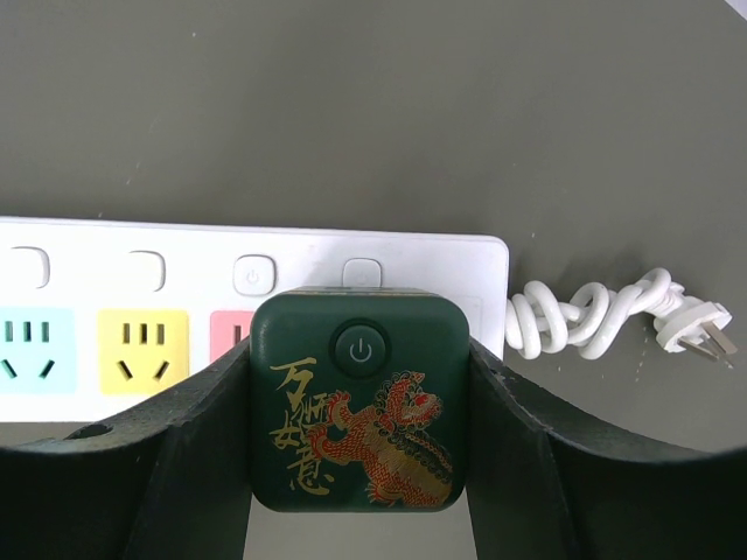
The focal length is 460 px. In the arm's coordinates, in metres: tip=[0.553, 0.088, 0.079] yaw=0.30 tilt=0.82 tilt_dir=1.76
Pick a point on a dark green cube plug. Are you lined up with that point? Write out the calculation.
Dark green cube plug: pixel (358, 370)
Where the gripper would land if lowered straight down: (362, 345)
Error right in the picture ≈ -0.005 m
Error up in the picture ≈ 0.001 m
Picture right, in the arm's axes = (cos(yaw), sin(yaw)) = (cos(0.30), sin(0.30)) = (0.955, 0.296)
Picture up, in the arm's axes = (-sin(yaw), cos(yaw)) = (-0.296, 0.955)
Move = error right × picture right + error up × picture up = -0.005 × (0.955, 0.296) + 0.001 × (-0.296, 0.955) = (-0.005, -0.001) m
Target = tip + move = (0.553, 0.088) + (-0.005, -0.001) = (0.548, 0.087) m
Length of the move = √((-0.005)² + (-0.001)²) = 0.005 m
Lined up (within 0.02 m)? 0.005 < 0.02, so yes
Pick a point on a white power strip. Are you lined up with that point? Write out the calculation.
White power strip: pixel (97, 294)
Where the gripper would land if lowered straight down: (362, 345)
Error right in the picture ≈ -0.095 m
Error up in the picture ≈ 0.015 m
Picture right, in the arm's axes = (cos(yaw), sin(yaw)) = (cos(0.30), sin(0.30)) = (0.955, 0.296)
Picture up, in the arm's axes = (-sin(yaw), cos(yaw)) = (-0.296, 0.955)
Move = error right × picture right + error up × picture up = -0.095 × (0.955, 0.296) + 0.015 × (-0.296, 0.955) = (-0.095, -0.014) m
Target = tip + move = (0.553, 0.088) + (-0.095, -0.014) = (0.458, 0.074) m
Length of the move = √((-0.095)² + (-0.014)²) = 0.096 m
Lined up (within 0.02 m)? 0.096 ≥ 0.02, so no
